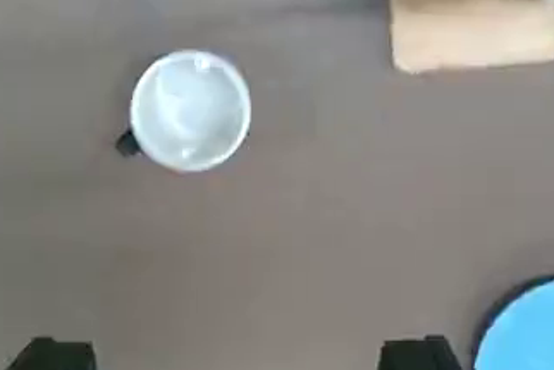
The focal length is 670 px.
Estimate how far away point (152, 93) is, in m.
0.586
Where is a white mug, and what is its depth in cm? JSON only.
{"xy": [191, 111], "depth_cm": 61.9}
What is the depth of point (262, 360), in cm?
68.3
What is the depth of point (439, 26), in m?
0.610
